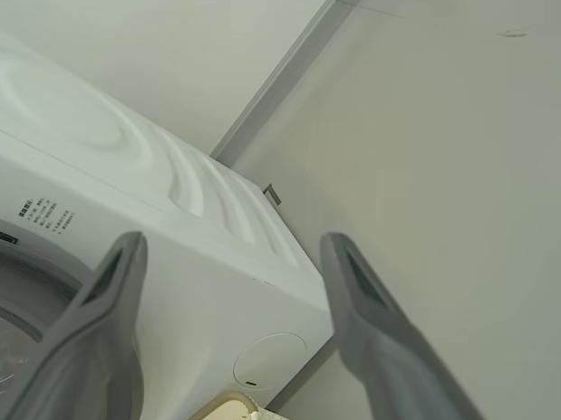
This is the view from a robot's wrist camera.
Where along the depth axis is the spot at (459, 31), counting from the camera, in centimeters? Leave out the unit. 76.5
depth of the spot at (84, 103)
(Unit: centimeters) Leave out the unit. 56.8
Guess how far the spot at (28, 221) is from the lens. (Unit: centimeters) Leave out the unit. 38.7
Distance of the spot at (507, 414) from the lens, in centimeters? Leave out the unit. 46.5
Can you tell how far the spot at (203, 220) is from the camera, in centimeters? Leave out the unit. 53.7
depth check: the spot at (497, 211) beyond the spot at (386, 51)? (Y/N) N
